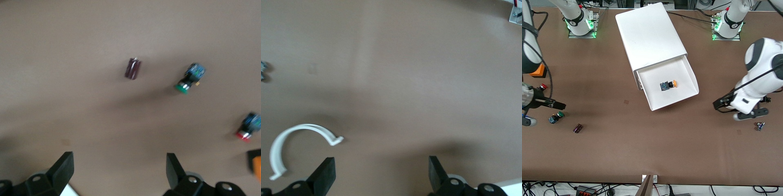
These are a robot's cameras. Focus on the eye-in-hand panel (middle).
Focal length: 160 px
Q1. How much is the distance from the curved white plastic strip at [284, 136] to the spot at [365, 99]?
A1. ~22.7 centimeters

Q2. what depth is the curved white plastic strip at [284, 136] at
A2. It's about 40.2 centimeters away.

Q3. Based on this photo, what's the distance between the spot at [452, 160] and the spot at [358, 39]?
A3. Best guess: 42.2 centimeters.

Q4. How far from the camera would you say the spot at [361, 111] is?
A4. That's 42.0 centimeters.

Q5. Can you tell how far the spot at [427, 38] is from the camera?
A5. That's 41.4 centimeters.

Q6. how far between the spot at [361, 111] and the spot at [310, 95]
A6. I get 13.6 centimeters.

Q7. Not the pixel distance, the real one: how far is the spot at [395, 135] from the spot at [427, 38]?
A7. Roughly 27.3 centimeters.

